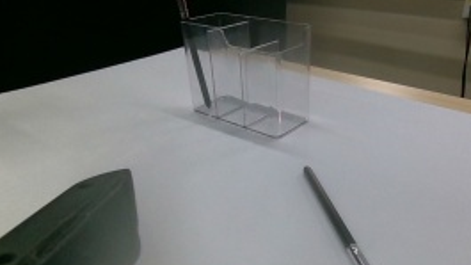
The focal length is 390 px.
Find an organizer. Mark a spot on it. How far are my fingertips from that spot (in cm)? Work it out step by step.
Where the fingertips would meet: pixel (321, 178), depth ≈ 11.2 cm
Organizer: pixel (247, 52), depth ≈ 35.4 cm
Ahead = object depth − fingertip depth = 35.4 − 11.2 = 24.2 cm
Right of the fingertips ≈ -4.8 cm
Down from the fingertips ≈ -10.1 cm
Total distance = √(ahead² + right² + down²) = √(24.2² + (-4.8)² + (-10.1)²) = 26.7 cm
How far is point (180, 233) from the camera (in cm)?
26.1
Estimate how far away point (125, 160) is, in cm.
34.8
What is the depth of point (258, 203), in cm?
28.9
